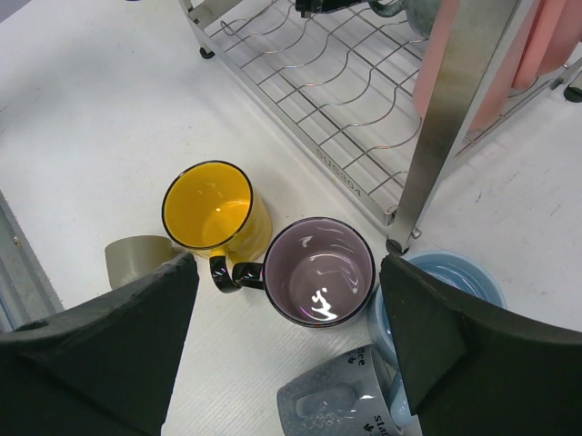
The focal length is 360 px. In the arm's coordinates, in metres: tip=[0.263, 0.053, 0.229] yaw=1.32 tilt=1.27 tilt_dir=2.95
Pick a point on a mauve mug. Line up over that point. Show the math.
Mauve mug: at (316, 274)
Spot straight below the gripper: (332, 318)
Offset right in the picture ≈ -0.014 m
Offset up in the picture ≈ 0.042 m
Picture right, in the arm's axes = (cos(yaw), sin(yaw)) = (cos(1.32), sin(1.32)) = (0.248, 0.969)
Picture up, in the arm's axes = (-sin(yaw), cos(yaw)) = (-0.969, 0.248)
Move = offset right × picture right + offset up × picture up = -0.014 × (0.248, 0.969) + 0.042 × (-0.969, 0.248) = (-0.044, -0.003) m
Target = tip + move = (0.263, 0.053) + (-0.044, -0.003) = (0.219, 0.050) m
Length of the move = √((-0.044)² + (-0.003)²) = 0.044 m
Lined up already (within 0.02 m)? 0.044 ≥ 0.02, so no
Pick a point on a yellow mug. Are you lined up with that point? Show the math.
Yellow mug: at (215, 213)
Spot straight below the gripper: (332, 318)
Offset right in the picture ≈ -0.127 m
Offset up in the picture ≈ 0.118 m
Picture right, in the arm's axes = (cos(yaw), sin(yaw)) = (cos(1.32), sin(1.32)) = (0.248, 0.969)
Picture up, in the arm's axes = (-sin(yaw), cos(yaw)) = (-0.969, 0.248)
Move = offset right × picture right + offset up × picture up = -0.127 × (0.248, 0.969) + 0.118 × (-0.969, 0.248) = (-0.146, -0.094) m
Target = tip + move = (0.263, 0.053) + (-0.146, -0.094) = (0.117, -0.041) m
Length of the move = √((-0.146)² + (-0.094)²) = 0.174 m
Lined up (within 0.02 m)? 0.174 ≥ 0.02, so no
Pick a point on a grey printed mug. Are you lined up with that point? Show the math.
Grey printed mug: at (340, 399)
Spot straight below the gripper: (332, 318)
Offset right in the picture ≈ 0.008 m
Offset up in the picture ≈ -0.065 m
Picture right, in the arm's axes = (cos(yaw), sin(yaw)) = (cos(1.32), sin(1.32)) = (0.248, 0.969)
Picture up, in the arm's axes = (-sin(yaw), cos(yaw)) = (-0.969, 0.248)
Move = offset right × picture right + offset up × picture up = 0.008 × (0.248, 0.969) + (-0.065) × (-0.969, 0.248) = (0.065, -0.008) m
Target = tip + move = (0.263, 0.053) + (0.065, -0.008) = (0.328, 0.045) m
Length of the move = √(0.065² + (-0.008)²) = 0.065 m
Lined up (within 0.02 m)? 0.065 ≥ 0.02, so no
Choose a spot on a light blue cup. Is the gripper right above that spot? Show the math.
Light blue cup: at (456, 270)
Spot straight below the gripper: (332, 318)
Offset right in the picture ≈ 0.102 m
Offset up in the picture ≈ 0.026 m
Picture right, in the arm's axes = (cos(yaw), sin(yaw)) = (cos(1.32), sin(1.32)) = (0.248, 0.969)
Picture up, in the arm's axes = (-sin(yaw), cos(yaw)) = (-0.969, 0.248)
Move = offset right × picture right + offset up × picture up = 0.102 × (0.248, 0.969) + 0.026 × (-0.969, 0.248) = (0.000, 0.105) m
Target = tip + move = (0.263, 0.053) + (0.000, 0.105) = (0.263, 0.158) m
Length of the move = √(0.000² + 0.105²) = 0.105 m
Lined up (within 0.02 m)? 0.105 ≥ 0.02, so no
